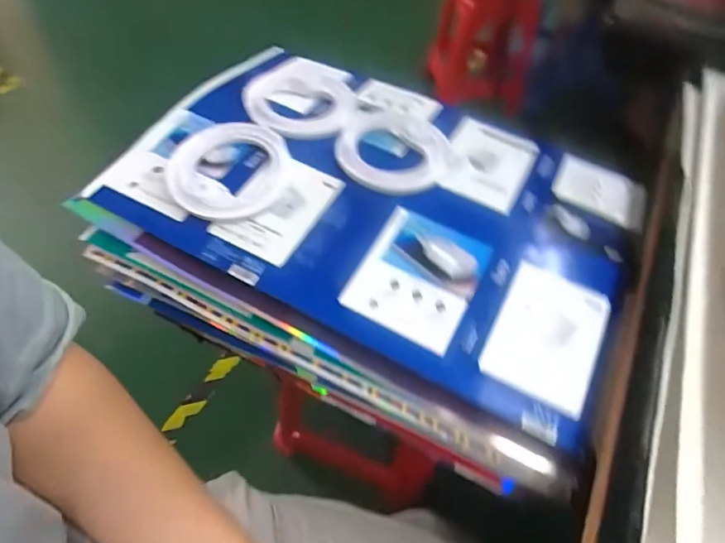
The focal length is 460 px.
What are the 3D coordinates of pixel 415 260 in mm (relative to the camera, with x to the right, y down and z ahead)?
(54, -11, 471)

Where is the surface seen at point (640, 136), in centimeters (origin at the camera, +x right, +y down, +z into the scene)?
(121.8, -59.0, 203.0)

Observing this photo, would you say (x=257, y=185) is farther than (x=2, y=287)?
Yes

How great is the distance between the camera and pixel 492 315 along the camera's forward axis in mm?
435

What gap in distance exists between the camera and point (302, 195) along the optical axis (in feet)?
1.659

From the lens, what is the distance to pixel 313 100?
60.6 cm

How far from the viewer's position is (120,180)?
20.08 inches

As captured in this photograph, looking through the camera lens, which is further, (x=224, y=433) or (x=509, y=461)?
(x=224, y=433)

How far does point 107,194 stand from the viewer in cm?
50.2

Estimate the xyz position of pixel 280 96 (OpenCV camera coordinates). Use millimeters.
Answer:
(-108, -229, 605)

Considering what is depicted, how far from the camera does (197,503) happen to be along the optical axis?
331 millimetres

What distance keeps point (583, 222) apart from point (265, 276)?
1.167 feet

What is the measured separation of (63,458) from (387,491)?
0.759m

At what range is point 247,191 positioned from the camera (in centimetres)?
49.9

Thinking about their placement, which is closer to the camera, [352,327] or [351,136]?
[352,327]

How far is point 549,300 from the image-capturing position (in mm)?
441

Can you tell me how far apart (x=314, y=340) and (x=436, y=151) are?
10.73 inches

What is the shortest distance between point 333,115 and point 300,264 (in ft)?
0.707

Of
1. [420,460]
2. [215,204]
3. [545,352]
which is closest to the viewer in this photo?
[545,352]

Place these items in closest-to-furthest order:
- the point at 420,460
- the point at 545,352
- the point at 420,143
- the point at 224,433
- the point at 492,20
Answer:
the point at 545,352 < the point at 420,143 < the point at 420,460 < the point at 224,433 < the point at 492,20

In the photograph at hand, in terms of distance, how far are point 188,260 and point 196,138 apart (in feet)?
0.501

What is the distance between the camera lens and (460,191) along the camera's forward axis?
53.1 centimetres

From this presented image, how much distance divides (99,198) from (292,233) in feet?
0.708
